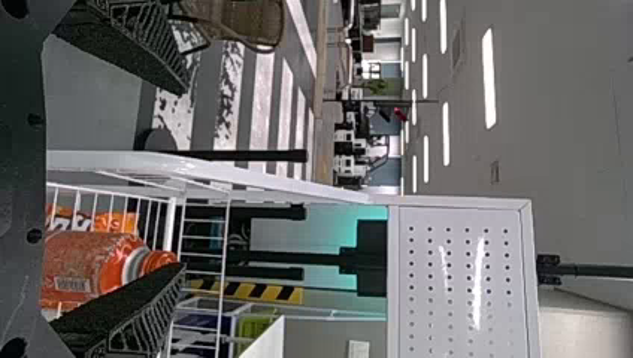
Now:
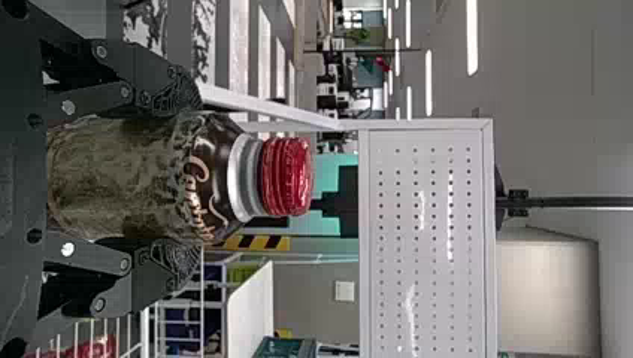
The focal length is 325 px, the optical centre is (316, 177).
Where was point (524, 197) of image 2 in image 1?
[556, 263]
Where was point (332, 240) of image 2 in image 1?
[347, 296]
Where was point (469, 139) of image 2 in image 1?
[506, 220]
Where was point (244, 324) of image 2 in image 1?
out of view
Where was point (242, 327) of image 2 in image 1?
out of view
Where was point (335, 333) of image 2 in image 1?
out of view
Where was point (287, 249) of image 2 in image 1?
[299, 302]
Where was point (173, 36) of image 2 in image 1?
[202, 86]
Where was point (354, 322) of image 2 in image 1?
out of view
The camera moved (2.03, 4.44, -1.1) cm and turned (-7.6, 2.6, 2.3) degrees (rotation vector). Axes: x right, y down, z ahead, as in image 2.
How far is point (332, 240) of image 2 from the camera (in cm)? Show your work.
Same point in image 1: (347, 296)
Lens distortion: small
Corrected for the turn = (347, 296) rotated by (7.6, -2.6, -2.3) degrees = (335, 248)
Shift in y = 248 - 240 = 8 px, too small to triangulate
Estimated depth ≈ 217.3 cm
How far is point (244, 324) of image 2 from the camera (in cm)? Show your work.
Same point in image 1: out of view, so can't triangulate
Estimated depth ≈ 127.9 cm
